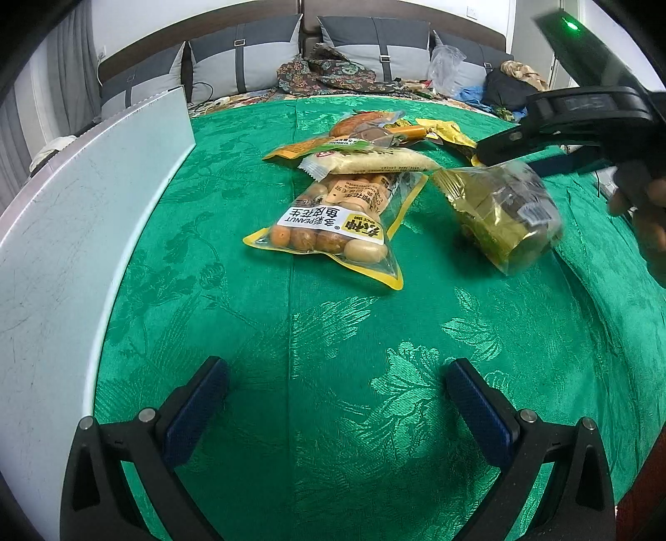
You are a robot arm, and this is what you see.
(1) camera to the point at 287,393 distance pls
Solution: 0.105 m.
(2) Depth to the point at 441,230, please.
Solution: 0.170 m.
(3) I need to know: is the point at 402,357 nearer the camera than the point at 341,155 is? (yes/no)
Solution: Yes.
(4) Tell me the distance between the camera and the point at 549,311.
Solution: 0.128 m.
